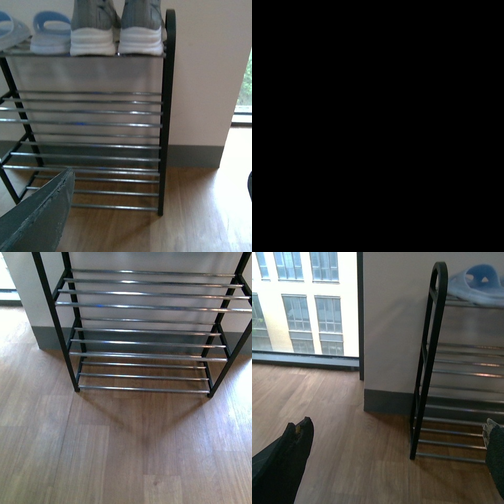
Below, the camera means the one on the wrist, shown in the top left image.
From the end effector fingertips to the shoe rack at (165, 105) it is 39.1cm.
